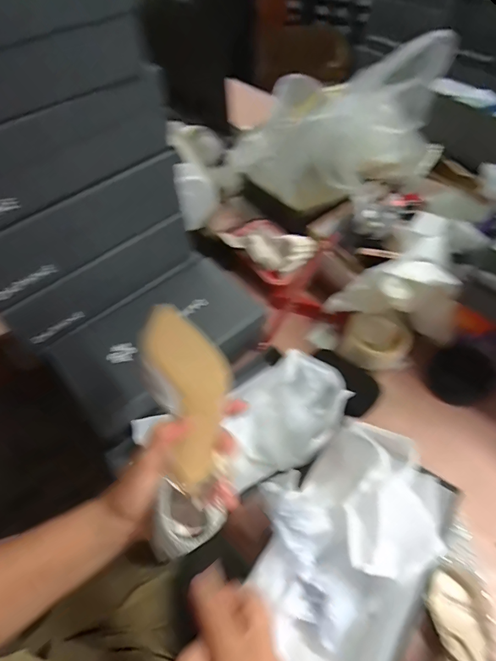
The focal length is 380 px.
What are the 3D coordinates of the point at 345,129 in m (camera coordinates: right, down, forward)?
(0.163, -0.338, 0.639)

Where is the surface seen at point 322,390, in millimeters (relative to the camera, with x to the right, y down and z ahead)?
(107, 86, 546)

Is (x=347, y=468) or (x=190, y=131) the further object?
(x=190, y=131)

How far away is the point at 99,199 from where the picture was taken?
48.6 centimetres

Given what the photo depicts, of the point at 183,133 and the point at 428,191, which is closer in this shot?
the point at 428,191

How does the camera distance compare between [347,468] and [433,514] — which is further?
[347,468]

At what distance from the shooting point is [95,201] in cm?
48.2

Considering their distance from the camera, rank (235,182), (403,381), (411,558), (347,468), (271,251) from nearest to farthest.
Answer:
1. (411,558)
2. (347,468)
3. (403,381)
4. (271,251)
5. (235,182)

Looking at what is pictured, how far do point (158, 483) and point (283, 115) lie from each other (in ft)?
2.070

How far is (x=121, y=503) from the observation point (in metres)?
0.311

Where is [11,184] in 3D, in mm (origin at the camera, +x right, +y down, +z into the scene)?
(-253, -157, 408)

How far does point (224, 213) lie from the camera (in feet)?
2.785

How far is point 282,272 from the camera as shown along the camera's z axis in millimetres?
676

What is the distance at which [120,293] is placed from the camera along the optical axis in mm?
604

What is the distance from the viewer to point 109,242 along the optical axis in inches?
20.95

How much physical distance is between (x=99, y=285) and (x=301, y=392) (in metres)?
0.335

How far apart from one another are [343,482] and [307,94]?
628 mm

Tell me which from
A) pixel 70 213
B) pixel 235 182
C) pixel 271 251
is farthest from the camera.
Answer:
pixel 235 182

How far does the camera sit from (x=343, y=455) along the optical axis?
52.1cm

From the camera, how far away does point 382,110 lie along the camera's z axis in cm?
67.3

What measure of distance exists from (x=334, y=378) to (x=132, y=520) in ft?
1.096

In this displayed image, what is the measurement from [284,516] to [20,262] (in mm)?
421

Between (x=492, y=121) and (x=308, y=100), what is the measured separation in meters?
0.359
